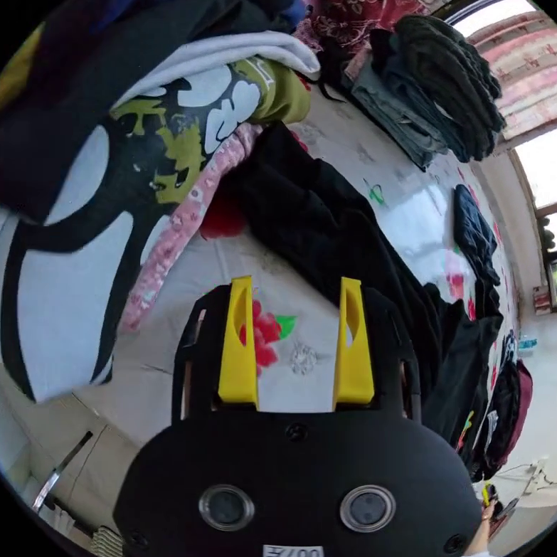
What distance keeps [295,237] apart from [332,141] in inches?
8.67

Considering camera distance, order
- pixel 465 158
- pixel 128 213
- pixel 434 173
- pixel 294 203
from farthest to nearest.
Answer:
pixel 434 173, pixel 465 158, pixel 294 203, pixel 128 213

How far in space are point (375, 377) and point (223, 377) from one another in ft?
0.18

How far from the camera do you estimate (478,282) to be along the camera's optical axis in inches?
18.47

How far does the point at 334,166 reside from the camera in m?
0.28

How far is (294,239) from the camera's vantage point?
0.716ft

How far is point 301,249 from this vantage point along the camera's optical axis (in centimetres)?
22.0

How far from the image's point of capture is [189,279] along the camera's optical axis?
189 millimetres

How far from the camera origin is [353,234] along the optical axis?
233 millimetres

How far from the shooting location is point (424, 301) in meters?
0.27

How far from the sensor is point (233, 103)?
0.09 metres

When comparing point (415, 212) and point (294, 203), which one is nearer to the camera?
point (294, 203)

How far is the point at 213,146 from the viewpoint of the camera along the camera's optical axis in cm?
10.5

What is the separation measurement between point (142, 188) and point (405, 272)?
1.073ft

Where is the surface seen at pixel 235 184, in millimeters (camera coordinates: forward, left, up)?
(201, 48, 100)

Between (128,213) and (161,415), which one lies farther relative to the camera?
(161,415)

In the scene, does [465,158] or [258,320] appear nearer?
[258,320]

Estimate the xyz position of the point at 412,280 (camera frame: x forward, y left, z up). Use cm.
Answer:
(27.2, -21.2, -0.4)

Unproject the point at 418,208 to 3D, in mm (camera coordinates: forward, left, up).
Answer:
(372, -318, 162)

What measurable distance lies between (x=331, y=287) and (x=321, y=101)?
386mm

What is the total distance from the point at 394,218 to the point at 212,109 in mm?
349

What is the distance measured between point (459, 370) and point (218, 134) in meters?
0.59

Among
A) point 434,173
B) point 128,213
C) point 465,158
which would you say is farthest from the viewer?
point 434,173
